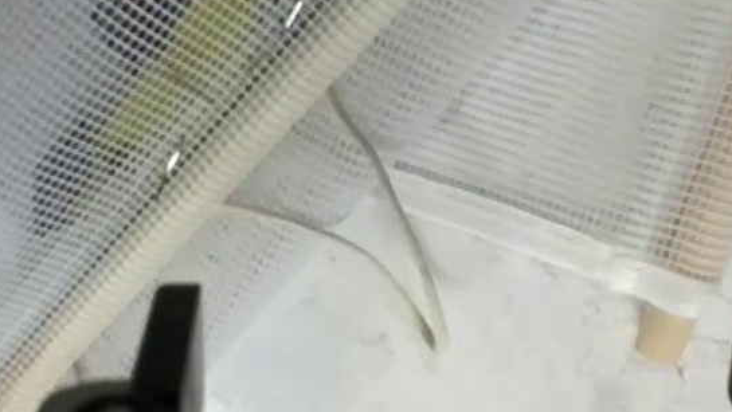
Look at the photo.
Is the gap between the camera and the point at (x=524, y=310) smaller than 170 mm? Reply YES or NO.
NO
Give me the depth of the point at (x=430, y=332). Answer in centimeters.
27.1 cm
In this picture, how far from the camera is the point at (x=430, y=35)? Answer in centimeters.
25.5 cm
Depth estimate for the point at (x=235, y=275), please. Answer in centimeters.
26.9 cm
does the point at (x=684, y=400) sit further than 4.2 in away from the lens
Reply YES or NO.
YES
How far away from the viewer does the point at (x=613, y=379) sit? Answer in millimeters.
268 mm
